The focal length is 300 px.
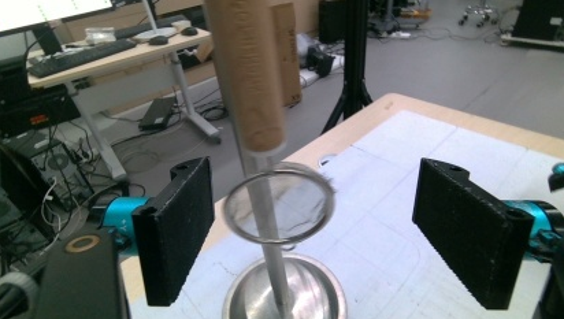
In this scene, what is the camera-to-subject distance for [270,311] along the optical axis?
349 millimetres

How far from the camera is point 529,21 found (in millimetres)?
2438

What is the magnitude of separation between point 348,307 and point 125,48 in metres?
1.457

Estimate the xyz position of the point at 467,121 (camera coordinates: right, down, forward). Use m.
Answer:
(0.412, -0.085, 0.653)

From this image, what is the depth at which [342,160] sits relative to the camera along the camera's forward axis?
0.567 meters

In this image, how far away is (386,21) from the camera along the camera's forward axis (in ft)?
10.621

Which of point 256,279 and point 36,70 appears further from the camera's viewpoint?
point 36,70

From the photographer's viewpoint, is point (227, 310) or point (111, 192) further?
point (111, 192)

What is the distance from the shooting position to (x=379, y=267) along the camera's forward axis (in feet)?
1.261

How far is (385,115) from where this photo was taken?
706 millimetres

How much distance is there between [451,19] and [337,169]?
3798 mm

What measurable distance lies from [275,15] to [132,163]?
1.195m

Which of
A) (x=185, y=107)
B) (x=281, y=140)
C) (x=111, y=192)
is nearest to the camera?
(x=281, y=140)

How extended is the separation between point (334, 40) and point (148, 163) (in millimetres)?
2248

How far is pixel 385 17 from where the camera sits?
3.320 m

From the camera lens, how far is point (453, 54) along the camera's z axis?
2.611m

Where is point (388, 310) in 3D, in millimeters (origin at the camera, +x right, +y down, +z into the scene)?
(123, 175, 341)

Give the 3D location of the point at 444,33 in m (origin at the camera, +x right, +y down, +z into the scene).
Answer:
(1.695, -1.316, 3.073)

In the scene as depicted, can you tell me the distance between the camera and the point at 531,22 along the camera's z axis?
242.8 centimetres

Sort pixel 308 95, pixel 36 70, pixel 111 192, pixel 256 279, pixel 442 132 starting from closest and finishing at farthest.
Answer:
pixel 256 279, pixel 442 132, pixel 36 70, pixel 111 192, pixel 308 95

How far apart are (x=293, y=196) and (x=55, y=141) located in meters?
1.538

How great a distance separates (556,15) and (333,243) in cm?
307.9
